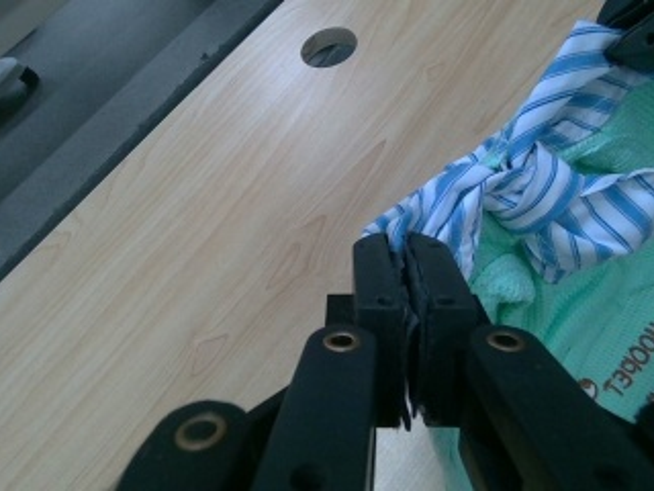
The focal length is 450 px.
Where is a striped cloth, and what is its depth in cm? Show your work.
Location: (583, 219)
Edge pixels: (499, 133), (617, 255)
Size in the image = √((617 - 499)² + (255 - 133)²) = 170 px
Physical size ≈ 4.4 cm
Depth = focal length × physical size / size in the image = 450 × 4.4 / 170 = 11.6 cm
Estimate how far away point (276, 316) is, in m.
0.27
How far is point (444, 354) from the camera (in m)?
0.08
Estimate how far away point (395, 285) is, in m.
0.08
